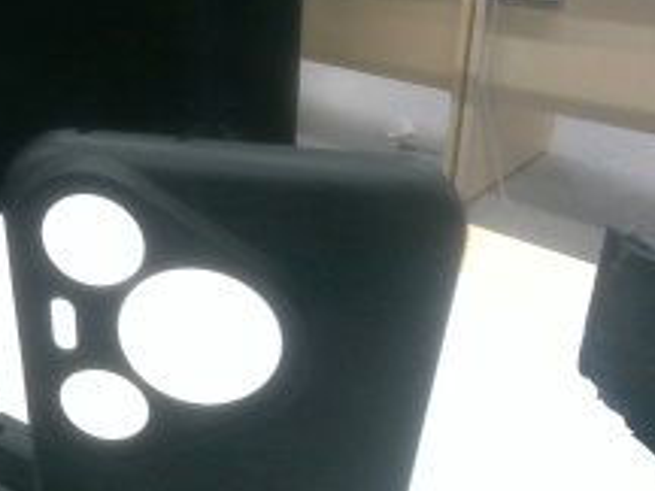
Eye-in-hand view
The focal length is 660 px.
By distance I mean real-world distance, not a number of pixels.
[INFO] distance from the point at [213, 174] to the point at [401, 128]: 95 inches
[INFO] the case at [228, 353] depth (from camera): 5 inches
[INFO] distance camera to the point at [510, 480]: 12 inches
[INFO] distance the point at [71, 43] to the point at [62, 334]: 54 inches
